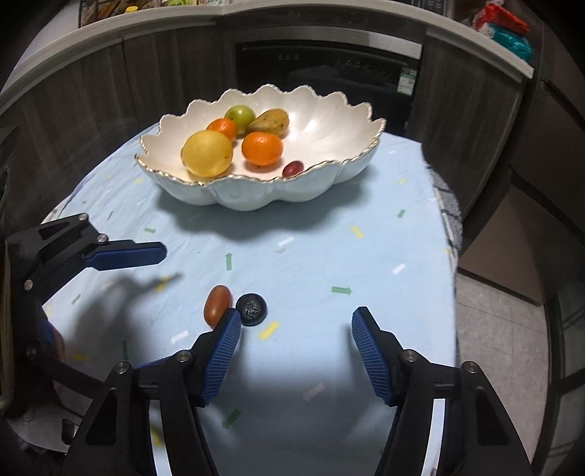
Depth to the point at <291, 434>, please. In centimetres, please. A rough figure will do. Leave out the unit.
10
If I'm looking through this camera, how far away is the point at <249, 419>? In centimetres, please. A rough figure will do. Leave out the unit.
10
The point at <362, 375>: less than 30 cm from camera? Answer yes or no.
Yes.
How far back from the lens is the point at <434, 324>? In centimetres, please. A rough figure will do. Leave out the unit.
14
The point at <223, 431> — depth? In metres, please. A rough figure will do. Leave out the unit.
0.10
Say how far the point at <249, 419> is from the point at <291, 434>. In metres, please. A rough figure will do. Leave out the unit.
0.03
